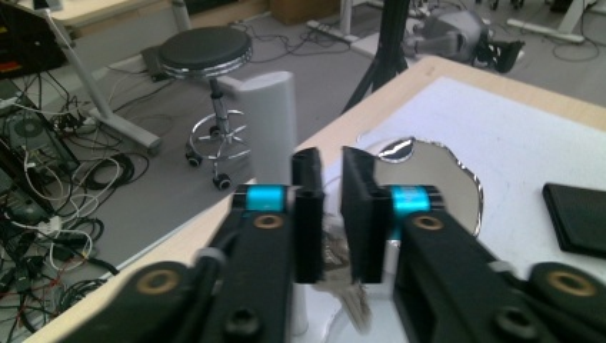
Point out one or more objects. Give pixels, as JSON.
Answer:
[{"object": "post", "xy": [267, 120]}]

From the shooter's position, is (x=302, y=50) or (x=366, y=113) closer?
(x=366, y=113)

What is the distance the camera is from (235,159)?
4.575 ft

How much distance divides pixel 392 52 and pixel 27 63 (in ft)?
6.788

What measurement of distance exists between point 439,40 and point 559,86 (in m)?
0.736

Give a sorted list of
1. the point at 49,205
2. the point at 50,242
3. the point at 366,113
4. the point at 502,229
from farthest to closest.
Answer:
the point at 49,205, the point at 50,242, the point at 366,113, the point at 502,229

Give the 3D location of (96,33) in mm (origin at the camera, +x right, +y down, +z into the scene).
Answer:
(-920, -615, 1368)

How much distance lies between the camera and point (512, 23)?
7.748ft

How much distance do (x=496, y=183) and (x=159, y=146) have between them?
1431mm

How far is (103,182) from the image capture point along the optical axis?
132.7cm

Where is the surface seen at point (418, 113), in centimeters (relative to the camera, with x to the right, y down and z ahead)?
(19.4, -9.8, 52.4)

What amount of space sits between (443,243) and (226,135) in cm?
131.3

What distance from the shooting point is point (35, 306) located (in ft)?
3.162

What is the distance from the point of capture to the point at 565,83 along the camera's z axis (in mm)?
1782

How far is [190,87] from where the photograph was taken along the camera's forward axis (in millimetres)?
1856

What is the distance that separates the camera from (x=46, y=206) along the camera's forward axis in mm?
1189

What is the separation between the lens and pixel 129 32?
1510 mm

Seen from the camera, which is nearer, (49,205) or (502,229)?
(502,229)
